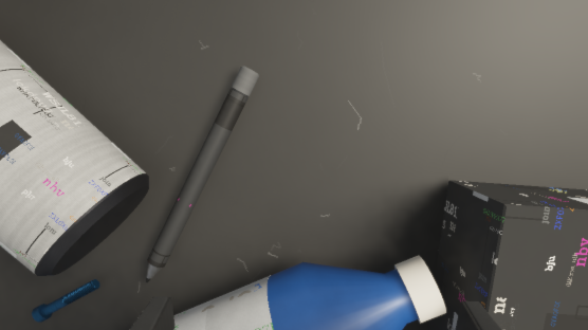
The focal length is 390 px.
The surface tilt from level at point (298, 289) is 63°.
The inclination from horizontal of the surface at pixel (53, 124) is 63°.
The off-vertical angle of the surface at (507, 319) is 90°.
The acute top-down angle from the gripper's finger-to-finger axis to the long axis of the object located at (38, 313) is 30°.
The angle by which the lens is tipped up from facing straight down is 7°.
